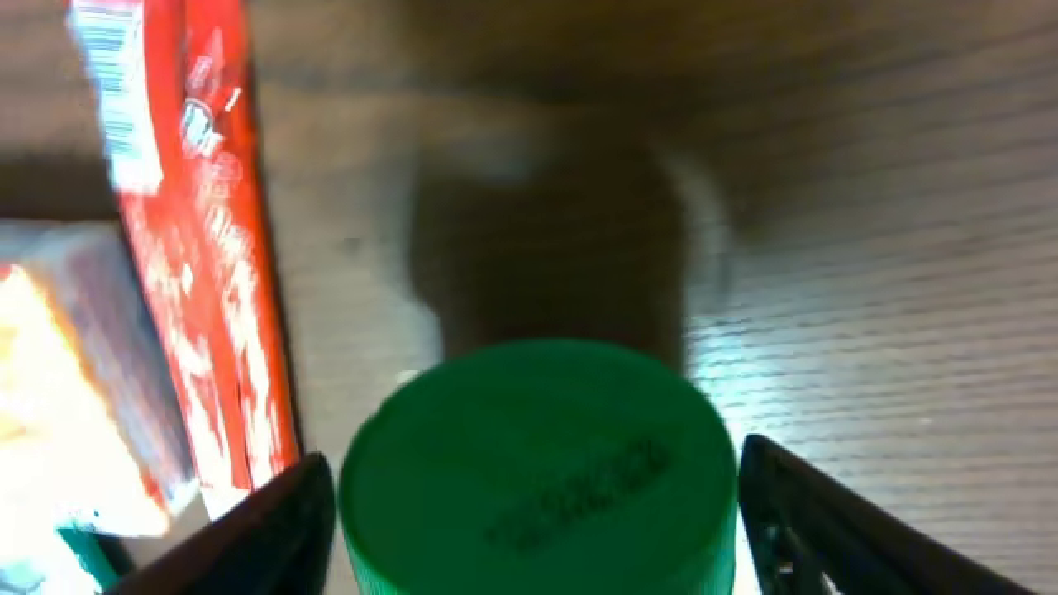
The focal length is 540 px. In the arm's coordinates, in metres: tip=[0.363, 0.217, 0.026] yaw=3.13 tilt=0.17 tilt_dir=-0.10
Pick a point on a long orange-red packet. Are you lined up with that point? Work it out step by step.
Long orange-red packet: pixel (162, 47)
Where the gripper would land: (522, 491)
Offset right in the picture: about -0.074 m
Offset up in the picture: about 0.072 m
Picture right, in the arm's axes = (cos(yaw), sin(yaw)) = (cos(3.13), sin(3.13)) = (-1.000, 0.012)
Picture up, in the arm's axes = (-sin(yaw), cos(yaw)) = (-0.012, -1.000)
Move = offset right * picture right + offset up * picture up = -0.074 * (-1.000, 0.012) + 0.072 * (-0.012, -1.000) = (0.073, -0.073) m
Target = tip + move = (0.363, 0.217) + (0.073, -0.073) = (0.436, 0.144) m
Length of the move = sqrt(0.073^2 + (-0.073)^2) = 0.103 m
Lined up (within 0.02 m)? 0.103 >= 0.02, so no
